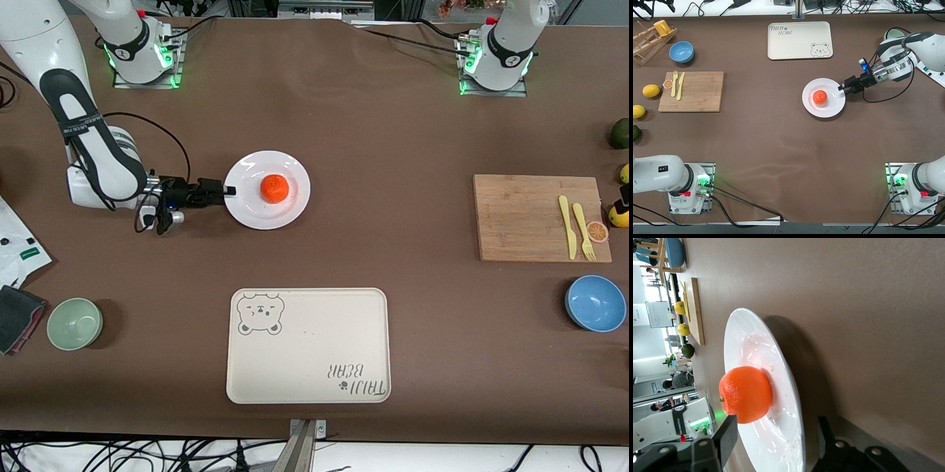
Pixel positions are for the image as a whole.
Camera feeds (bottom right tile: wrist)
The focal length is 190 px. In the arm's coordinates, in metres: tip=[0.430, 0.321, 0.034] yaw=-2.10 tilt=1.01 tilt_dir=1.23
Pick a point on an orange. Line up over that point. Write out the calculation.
Orange: at (746, 394)
Going straight down, the gripper lands at: (812, 410)
Offset right in the image: about -0.071 m
Offset up in the image: about -0.001 m
Image right, in the arm's axes = (cos(yaw), sin(yaw)) = (cos(-2.10), sin(-2.10)) = (-0.505, -0.863)
Image up, in the arm's axes = (-sin(yaw), cos(yaw)) = (0.863, -0.505)
Move = offset right * image right + offset up * image up = -0.071 * (-0.505, -0.863) + (-0.001) * (0.863, -0.505) = (0.035, 0.062) m
New position = tip + move = (0.430, 0.321) + (0.035, 0.062) = (0.465, 0.383) m
Distance to move = sqrt(0.035^2 + 0.062^2) = 0.071 m
Already lined up (within 0.02 m)? 0.071 >= 0.02, so no
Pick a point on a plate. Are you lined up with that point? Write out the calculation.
Plate: at (779, 433)
Going straight down, the gripper lands at: (812, 410)
Offset right in the image: about -0.060 m
Offset up in the image: about -0.063 m
Image right, in the arm's axes = (cos(yaw), sin(yaw)) = (cos(-2.10), sin(-2.10)) = (-0.505, -0.863)
Image up, in the arm's axes = (-sin(yaw), cos(yaw)) = (0.863, -0.505)
Move = offset right * image right + offset up * image up = -0.060 * (-0.505, -0.863) + (-0.063) * (0.863, -0.505) = (-0.024, 0.084) m
New position = tip + move = (0.430, 0.321) + (-0.024, 0.084) = (0.406, 0.405) m
Distance to move = sqrt((-0.024)^2 + 0.084^2) = 0.087 m
Lined up (within 0.02 m)? 0.087 >= 0.02, so no
